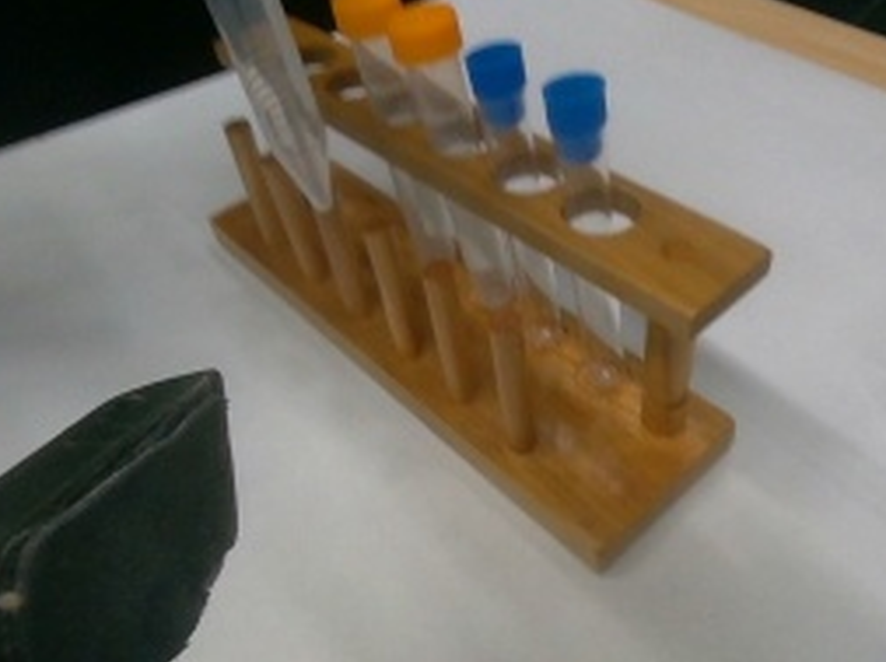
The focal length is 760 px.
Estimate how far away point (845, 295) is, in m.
0.309
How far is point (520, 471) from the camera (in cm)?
24.2
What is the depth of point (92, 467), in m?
0.065
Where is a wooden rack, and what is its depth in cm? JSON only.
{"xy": [590, 453], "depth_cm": 24.4}
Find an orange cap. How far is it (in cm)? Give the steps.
Location: (425, 33)
Edges: (390, 41), (458, 24)
Size in pixels = √((458 − 390)² + (41 − 24)²) = 70 px
True size ≈ 2.0 cm
Depth = focal length × true size / size in pixels = 760 × 2.0 / 70 = 21.7 cm
